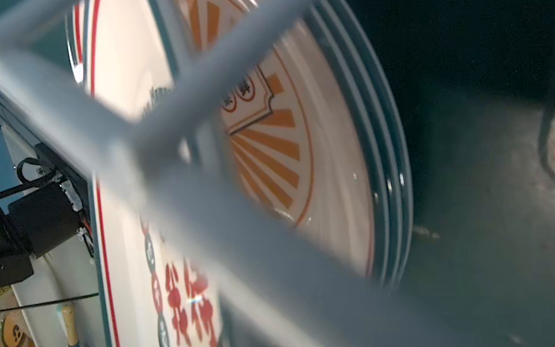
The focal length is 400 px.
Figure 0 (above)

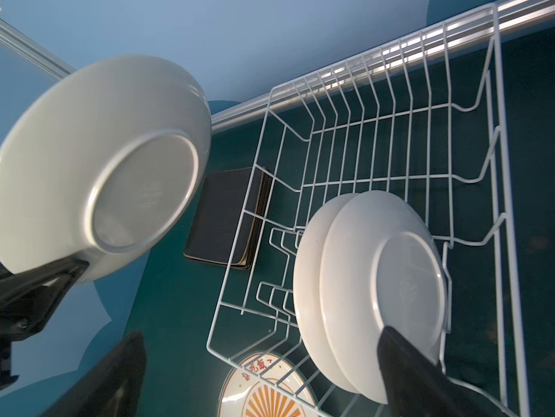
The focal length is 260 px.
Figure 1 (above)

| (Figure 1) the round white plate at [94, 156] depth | 152 mm |
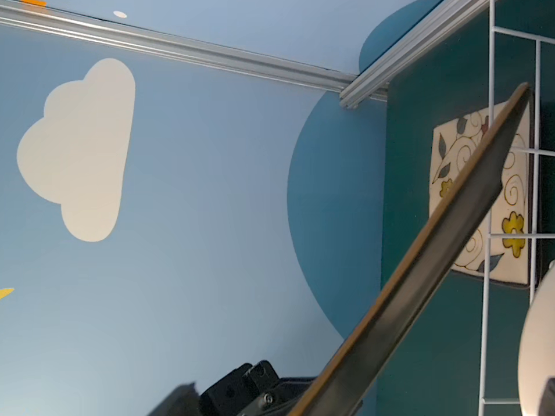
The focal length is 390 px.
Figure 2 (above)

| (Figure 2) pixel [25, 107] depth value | 770 mm |
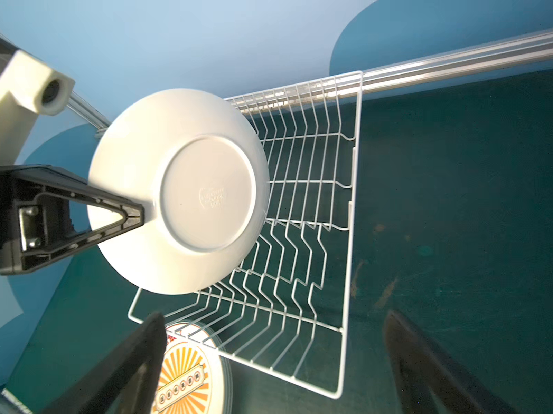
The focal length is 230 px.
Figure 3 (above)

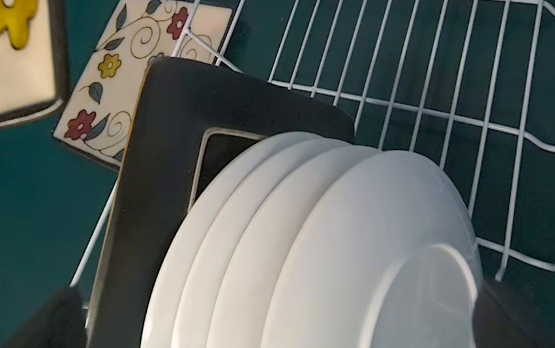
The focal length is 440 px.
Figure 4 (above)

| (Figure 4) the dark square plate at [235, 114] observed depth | 262 mm |
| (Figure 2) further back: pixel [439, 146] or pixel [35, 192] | Pixel [35, 192] |
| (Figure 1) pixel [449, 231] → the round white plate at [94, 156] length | 395 mm |
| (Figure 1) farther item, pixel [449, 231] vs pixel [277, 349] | Pixel [277, 349] |
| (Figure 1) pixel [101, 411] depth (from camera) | 70 mm |
